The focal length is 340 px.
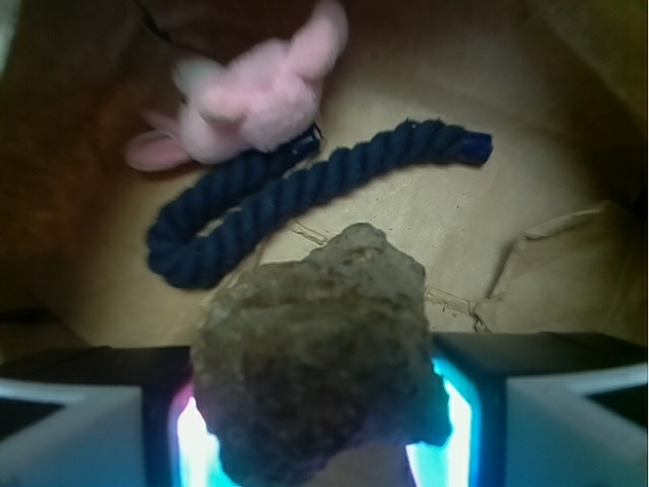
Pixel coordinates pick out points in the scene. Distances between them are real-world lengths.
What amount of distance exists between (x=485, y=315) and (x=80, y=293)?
191 millimetres

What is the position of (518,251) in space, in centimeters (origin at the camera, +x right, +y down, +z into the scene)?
(8.4, 0.1, 13.1)

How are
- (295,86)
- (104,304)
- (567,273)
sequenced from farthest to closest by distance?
(104,304) > (567,273) > (295,86)

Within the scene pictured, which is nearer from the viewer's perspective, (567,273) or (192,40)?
(567,273)

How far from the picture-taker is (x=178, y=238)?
0.144 metres

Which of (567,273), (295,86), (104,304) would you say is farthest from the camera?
(104,304)

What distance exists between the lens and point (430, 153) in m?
0.140

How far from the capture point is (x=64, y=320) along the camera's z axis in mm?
162

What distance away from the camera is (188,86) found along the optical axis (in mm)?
123

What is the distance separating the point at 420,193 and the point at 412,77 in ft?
0.167

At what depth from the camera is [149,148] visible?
5.85 inches

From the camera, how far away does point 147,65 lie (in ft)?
0.539

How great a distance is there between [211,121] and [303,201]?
0.153 feet

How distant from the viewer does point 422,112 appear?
5.83 inches

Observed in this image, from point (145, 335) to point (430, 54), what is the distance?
0.177m

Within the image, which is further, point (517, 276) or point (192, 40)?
point (192, 40)

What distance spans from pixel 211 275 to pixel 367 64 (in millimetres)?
115

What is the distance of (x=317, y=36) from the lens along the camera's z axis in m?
0.107

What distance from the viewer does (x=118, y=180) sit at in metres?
0.164

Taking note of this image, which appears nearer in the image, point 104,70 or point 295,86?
point 295,86

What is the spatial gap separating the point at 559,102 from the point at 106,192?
0.686 ft

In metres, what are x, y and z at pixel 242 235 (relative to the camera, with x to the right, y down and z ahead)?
(-0.027, -0.005, 0.135)

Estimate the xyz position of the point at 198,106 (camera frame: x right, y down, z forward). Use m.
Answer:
(-0.038, -0.049, 0.113)
